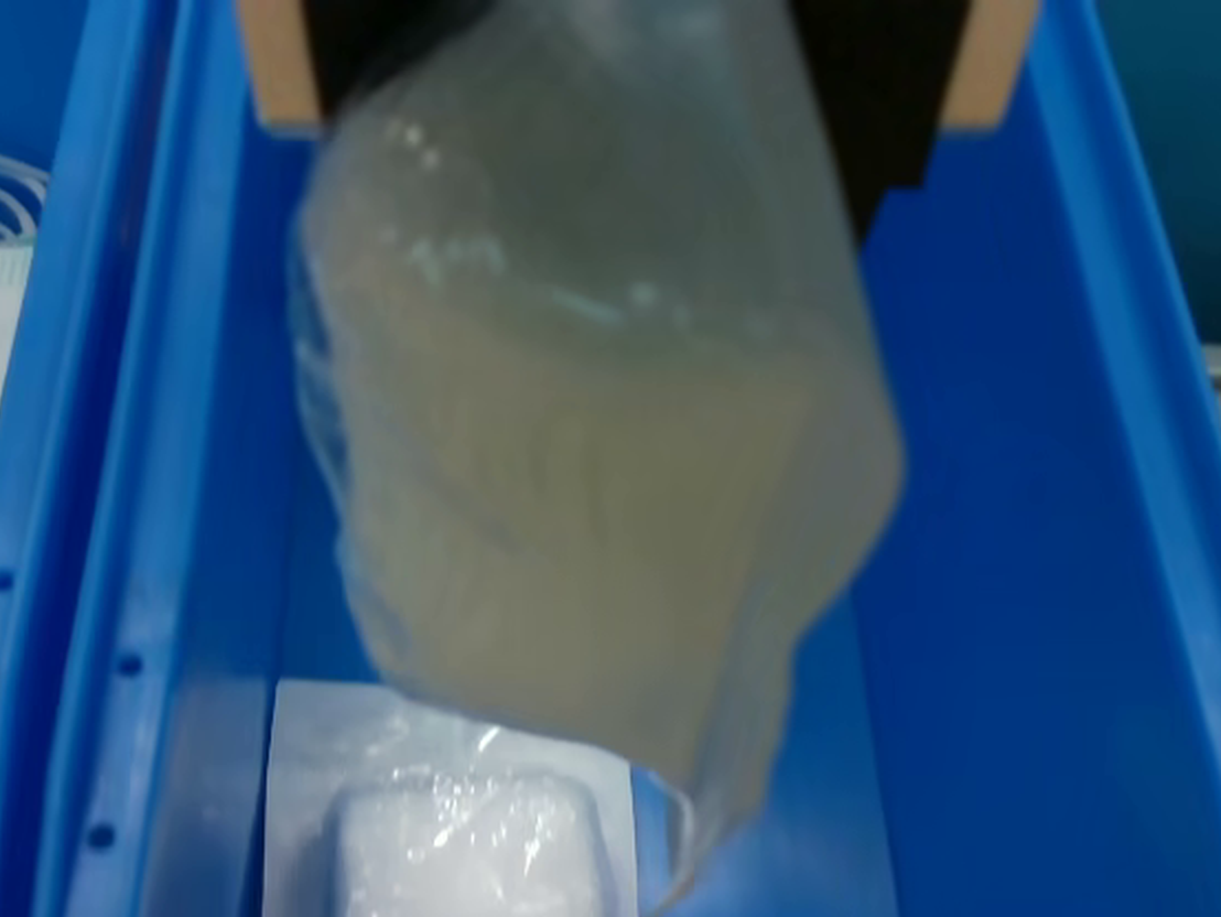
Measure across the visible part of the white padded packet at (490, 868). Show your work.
Actual size ~ 7.5 cm
Opposite edges: (267, 868), (635, 868)
Apparent size = 635 - 267 = 368 px
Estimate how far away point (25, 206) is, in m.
0.36
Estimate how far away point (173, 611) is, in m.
0.18
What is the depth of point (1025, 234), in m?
0.25
